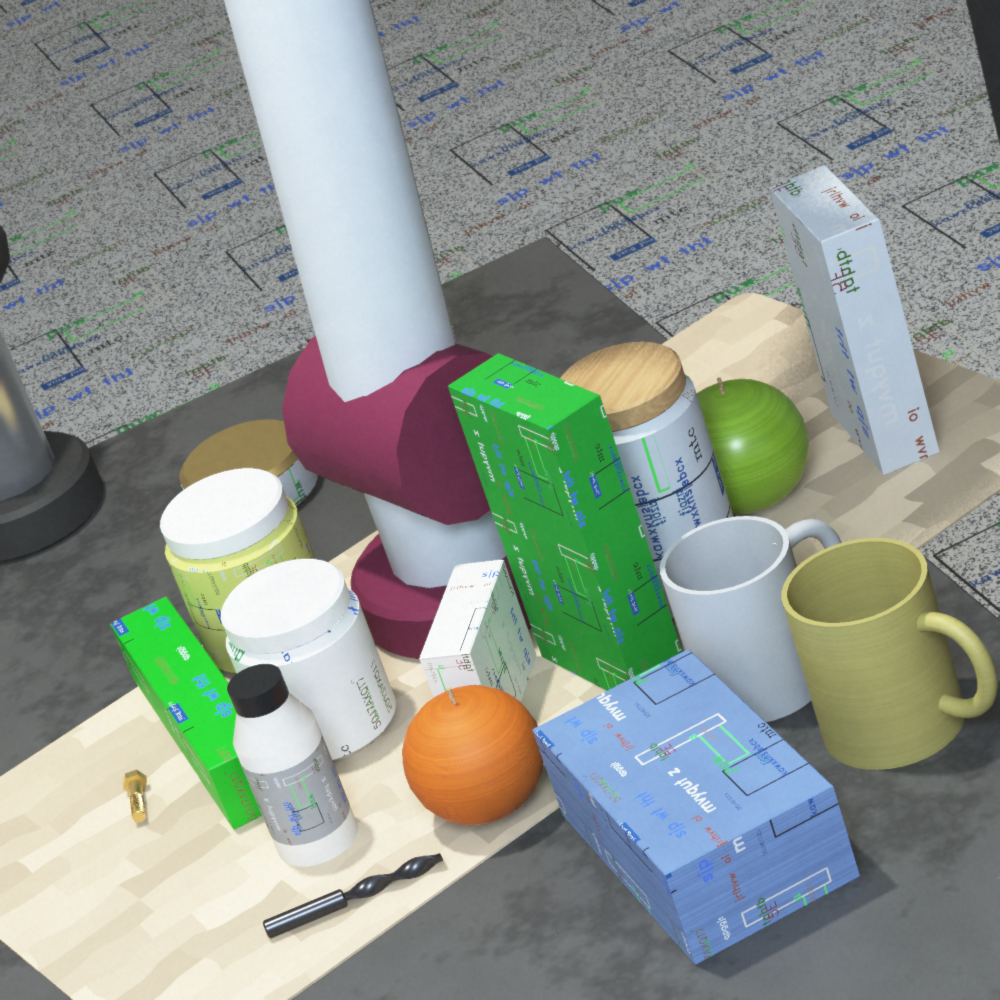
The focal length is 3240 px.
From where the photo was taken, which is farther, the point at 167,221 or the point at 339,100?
the point at 167,221

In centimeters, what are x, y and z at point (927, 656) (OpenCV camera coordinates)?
(21.7, 7.9, 164.4)

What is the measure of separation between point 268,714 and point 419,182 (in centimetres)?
221.5

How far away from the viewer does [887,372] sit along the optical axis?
1.866 meters

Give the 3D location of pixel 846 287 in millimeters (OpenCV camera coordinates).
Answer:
(196, -120, 1833)

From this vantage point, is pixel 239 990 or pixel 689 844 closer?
pixel 689 844

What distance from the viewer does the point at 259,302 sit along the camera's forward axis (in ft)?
12.179

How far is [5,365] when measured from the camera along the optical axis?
82.14 inches

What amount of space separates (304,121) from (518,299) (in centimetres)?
50.8

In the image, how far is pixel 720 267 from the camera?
11.365ft

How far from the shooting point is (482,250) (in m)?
3.660

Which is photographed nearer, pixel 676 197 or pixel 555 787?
pixel 555 787

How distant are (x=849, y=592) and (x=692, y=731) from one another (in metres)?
0.123

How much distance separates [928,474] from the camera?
188.5cm

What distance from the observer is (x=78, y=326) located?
149.46 inches

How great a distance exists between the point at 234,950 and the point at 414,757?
0.453ft

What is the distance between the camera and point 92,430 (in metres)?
3.567
